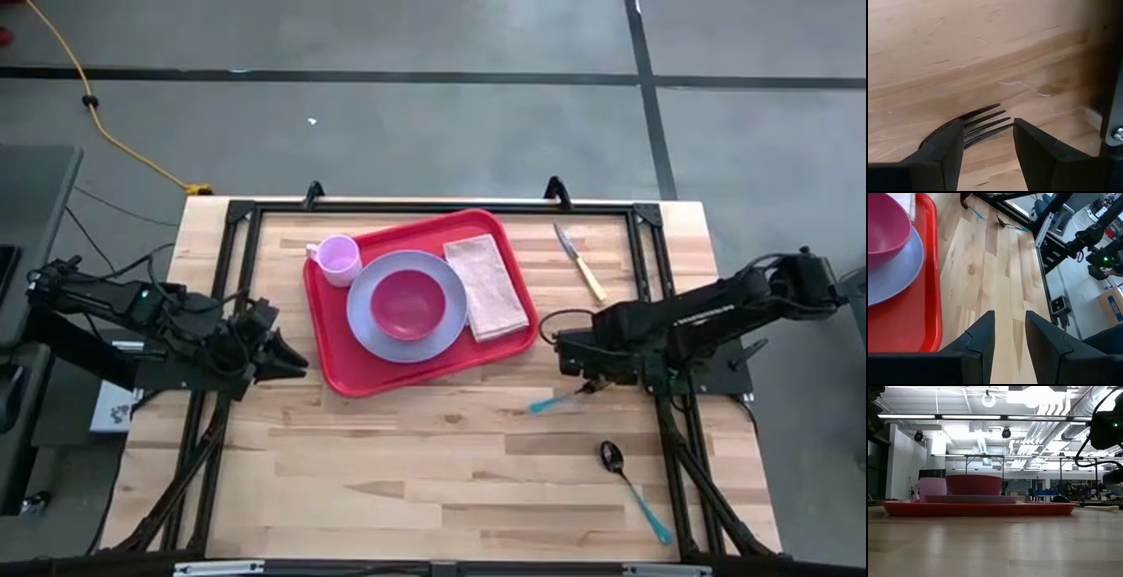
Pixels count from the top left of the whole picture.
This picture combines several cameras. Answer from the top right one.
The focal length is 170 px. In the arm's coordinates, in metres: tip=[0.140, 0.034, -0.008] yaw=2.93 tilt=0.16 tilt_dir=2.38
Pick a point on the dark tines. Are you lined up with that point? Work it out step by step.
Dark tines: at (985, 118)
Going straight down, the gripper lands at: (985, 117)
Gap right in the image ~ 0.000 m
Gap up in the image ~ 0.000 m
Image right, in the arm's axes = (cos(yaw), sin(yaw)) = (cos(2.93), sin(2.93)) = (-0.978, 0.210)
Image up, in the arm's axes = (-sin(yaw), cos(yaw)) = (-0.210, -0.978)
Move = gap right * image right + gap up * image up = 0.000 * (-0.978, 0.210) + 0.000 * (-0.210, -0.978) = (0.000, 0.000) m
Target = tip + move = (0.140, 0.034) + (0.000, 0.000) = (0.140, 0.034) m
Distance to move = sqrt(0.000**2 + 0.000**2) = 0.000 m
Lined up (within 0.02 m)? 0.000 < 0.02, so yes
